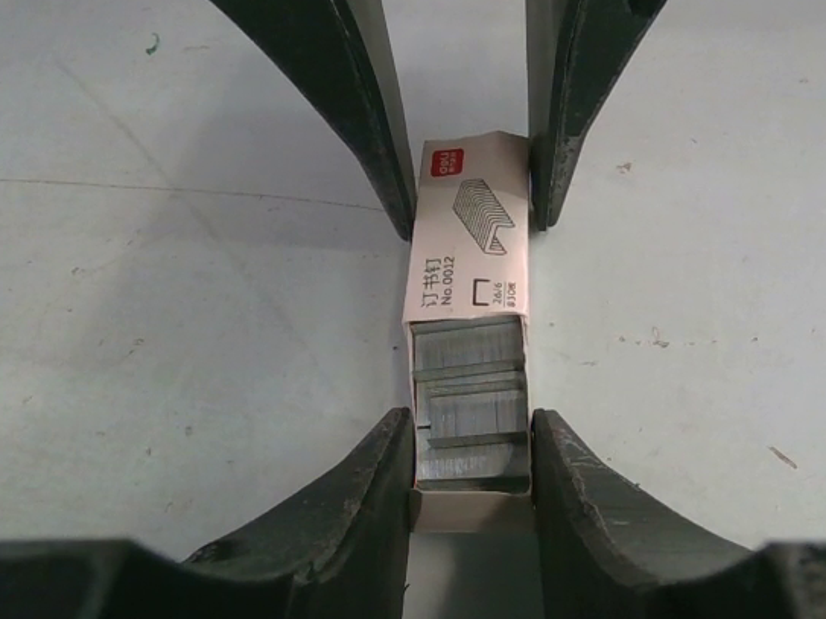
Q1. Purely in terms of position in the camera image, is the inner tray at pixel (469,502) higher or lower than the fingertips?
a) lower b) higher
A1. a

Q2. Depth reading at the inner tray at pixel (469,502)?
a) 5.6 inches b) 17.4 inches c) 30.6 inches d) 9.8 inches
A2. a

